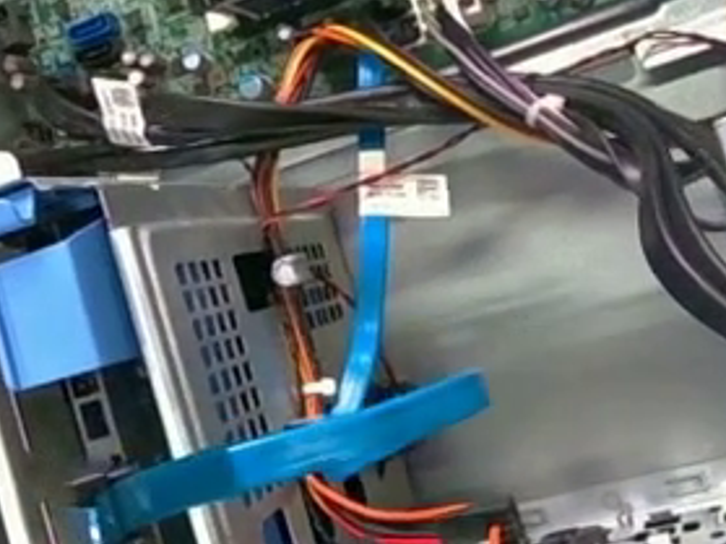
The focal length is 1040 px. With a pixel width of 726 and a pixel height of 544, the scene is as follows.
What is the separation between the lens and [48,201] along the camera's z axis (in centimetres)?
21.5

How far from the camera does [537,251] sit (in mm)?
338

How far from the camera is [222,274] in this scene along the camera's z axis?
10.07 inches

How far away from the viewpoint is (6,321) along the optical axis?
0.688 ft

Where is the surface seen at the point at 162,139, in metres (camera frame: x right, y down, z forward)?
(-0.055, -0.037, 0.281)

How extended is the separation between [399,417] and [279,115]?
101 millimetres

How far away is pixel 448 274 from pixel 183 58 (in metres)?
0.115

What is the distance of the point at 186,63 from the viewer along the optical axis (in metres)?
0.339

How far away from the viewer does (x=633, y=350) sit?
13.03 inches

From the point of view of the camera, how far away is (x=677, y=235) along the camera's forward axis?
0.212 m

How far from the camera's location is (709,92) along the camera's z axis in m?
0.313

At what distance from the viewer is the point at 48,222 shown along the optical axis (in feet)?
0.703

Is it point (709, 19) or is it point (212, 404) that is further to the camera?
point (709, 19)

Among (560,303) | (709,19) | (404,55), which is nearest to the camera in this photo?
(404,55)

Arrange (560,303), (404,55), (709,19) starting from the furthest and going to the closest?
1. (560,303)
2. (709,19)
3. (404,55)

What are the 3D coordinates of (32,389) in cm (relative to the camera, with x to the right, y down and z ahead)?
(-6.9, 2.4, 21.4)

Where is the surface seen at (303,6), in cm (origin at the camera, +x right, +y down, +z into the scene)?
(-1.9, -8.5, 32.4)

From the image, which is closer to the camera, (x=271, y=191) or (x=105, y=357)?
(x=105, y=357)

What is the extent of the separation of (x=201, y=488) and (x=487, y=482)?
0.532 ft

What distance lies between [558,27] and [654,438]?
0.132 meters

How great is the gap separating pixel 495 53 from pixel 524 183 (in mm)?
44

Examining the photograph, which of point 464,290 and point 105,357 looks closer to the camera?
point 105,357

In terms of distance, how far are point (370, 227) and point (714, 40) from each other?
0.118 m
